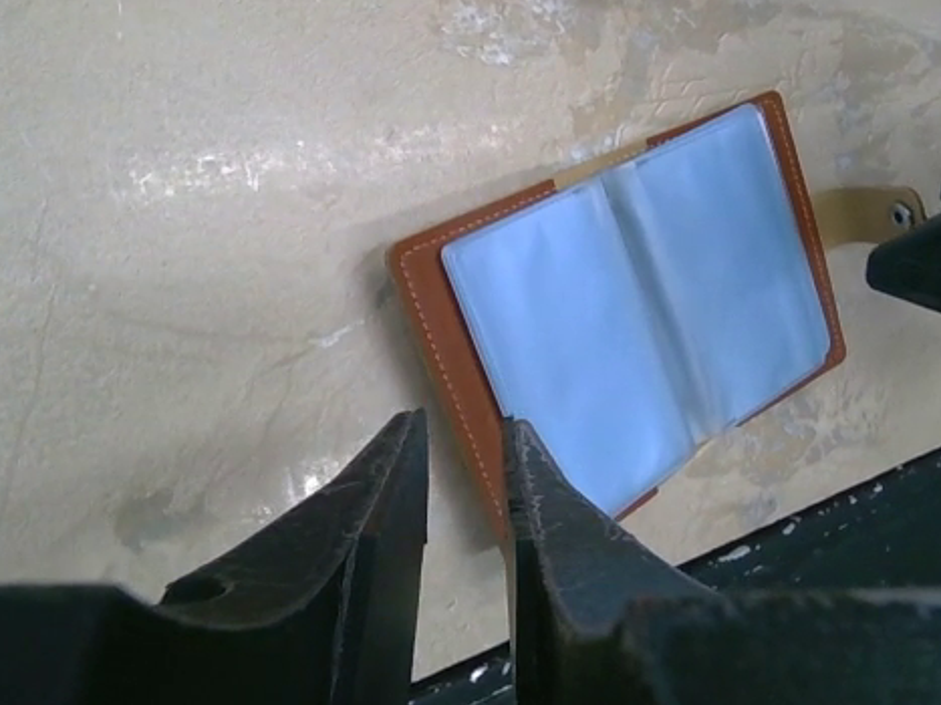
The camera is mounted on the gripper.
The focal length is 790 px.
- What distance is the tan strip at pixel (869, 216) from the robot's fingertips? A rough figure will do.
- 22 centimeters
